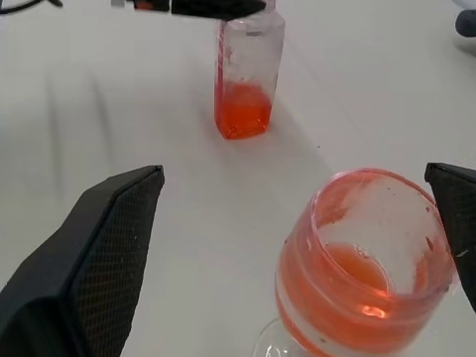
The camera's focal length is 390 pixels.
### Determine the physical width of the little orange-red drink.
(A) 5.5 cm
(B) 3.4 cm
(C) 2.1 cm
A

### depth of the little orange-red drink
(A) 38.7 cm
(B) 81.5 cm
(C) 18.4 cm
A

